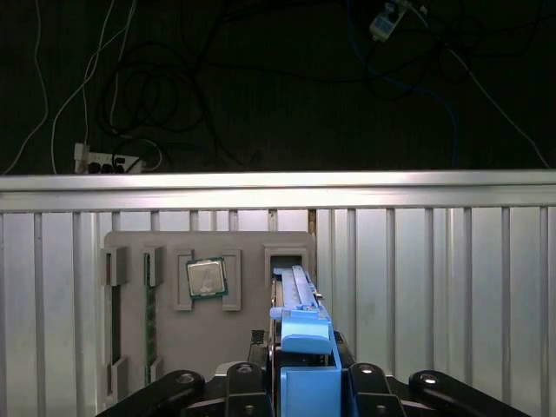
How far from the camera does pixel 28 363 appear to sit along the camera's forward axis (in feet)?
1.143

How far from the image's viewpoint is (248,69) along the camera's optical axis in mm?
1184

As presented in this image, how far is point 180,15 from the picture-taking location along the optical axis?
3.871ft

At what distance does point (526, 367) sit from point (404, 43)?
113.9 centimetres

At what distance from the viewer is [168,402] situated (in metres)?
0.094

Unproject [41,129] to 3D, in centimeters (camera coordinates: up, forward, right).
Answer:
(29.2, 119.1, -83.0)

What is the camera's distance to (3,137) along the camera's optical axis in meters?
1.193

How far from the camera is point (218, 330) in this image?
1.112ft

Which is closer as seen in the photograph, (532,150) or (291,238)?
(291,238)

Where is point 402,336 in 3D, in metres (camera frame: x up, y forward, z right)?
(-0.127, 0.352, 0.128)

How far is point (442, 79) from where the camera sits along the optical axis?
119.4 cm

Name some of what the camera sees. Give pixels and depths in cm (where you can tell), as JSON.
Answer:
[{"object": "disk", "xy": [299, 295], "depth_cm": 17.7}, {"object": "processor chip", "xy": [208, 278], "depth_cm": 32.8}, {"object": "grey holder tray", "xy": [245, 342]}]

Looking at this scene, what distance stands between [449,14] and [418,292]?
122.3cm

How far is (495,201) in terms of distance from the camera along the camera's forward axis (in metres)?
0.351

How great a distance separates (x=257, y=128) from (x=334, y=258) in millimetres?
912

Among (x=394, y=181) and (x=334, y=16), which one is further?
(x=334, y=16)

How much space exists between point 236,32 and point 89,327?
1.115m

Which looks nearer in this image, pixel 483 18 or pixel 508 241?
pixel 508 241
